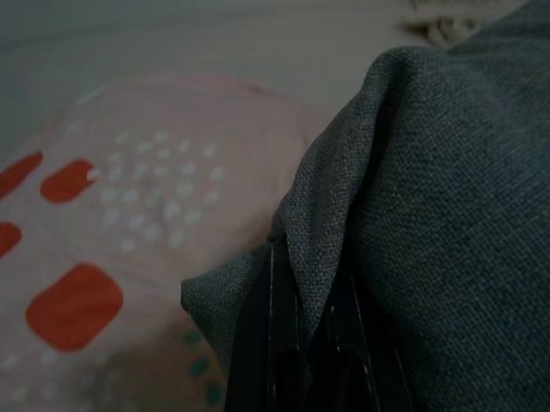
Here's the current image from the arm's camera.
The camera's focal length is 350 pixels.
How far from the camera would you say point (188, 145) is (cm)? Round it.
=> 34 centimetres
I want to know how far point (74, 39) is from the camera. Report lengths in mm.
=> 855 millimetres
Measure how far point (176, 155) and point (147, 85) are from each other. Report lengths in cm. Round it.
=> 14 centimetres
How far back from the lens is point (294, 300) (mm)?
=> 73 millimetres
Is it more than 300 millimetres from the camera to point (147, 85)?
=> yes
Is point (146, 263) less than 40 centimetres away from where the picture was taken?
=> yes
